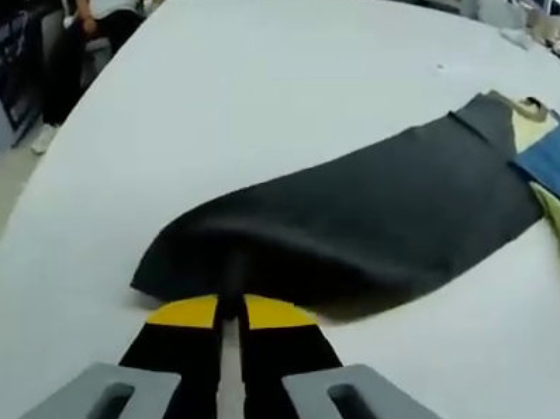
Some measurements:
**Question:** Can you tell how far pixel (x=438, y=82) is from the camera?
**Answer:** The depth is 33.0 cm.

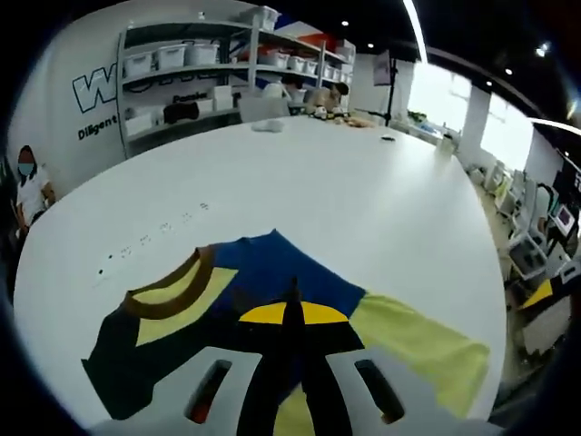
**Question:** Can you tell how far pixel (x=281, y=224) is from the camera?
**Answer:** The depth is 29.8 cm.

